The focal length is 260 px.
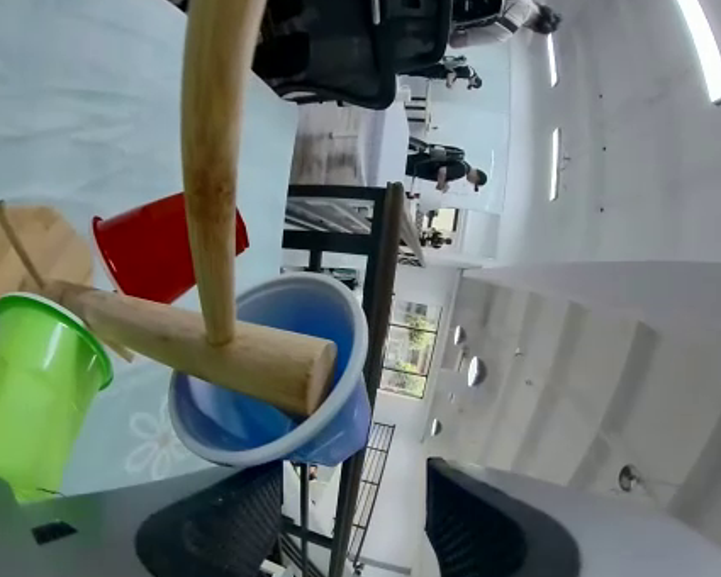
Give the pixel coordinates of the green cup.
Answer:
(26, 382)

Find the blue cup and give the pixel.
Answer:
[234,420]

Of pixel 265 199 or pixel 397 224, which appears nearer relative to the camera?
pixel 265 199

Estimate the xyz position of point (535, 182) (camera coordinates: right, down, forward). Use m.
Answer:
(3.309, -2.139, 4.348)

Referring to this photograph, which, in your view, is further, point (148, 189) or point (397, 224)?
point (397, 224)

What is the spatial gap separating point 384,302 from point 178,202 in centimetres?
65.7

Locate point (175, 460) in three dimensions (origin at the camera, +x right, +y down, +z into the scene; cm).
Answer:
(-34.5, 30.3, 34.1)

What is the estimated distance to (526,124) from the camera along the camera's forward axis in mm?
4366

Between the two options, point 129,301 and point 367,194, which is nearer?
point 129,301

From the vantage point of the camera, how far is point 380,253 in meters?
0.743

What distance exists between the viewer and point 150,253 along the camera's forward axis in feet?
0.387

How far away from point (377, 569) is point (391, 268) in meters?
6.593

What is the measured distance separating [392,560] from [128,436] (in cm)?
662.6

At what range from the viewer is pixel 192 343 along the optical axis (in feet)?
0.233

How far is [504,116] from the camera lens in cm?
433.3

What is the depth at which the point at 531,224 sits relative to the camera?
444.3 cm

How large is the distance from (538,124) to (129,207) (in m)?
6.301

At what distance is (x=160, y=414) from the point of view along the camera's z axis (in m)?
0.324

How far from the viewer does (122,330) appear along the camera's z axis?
81 millimetres
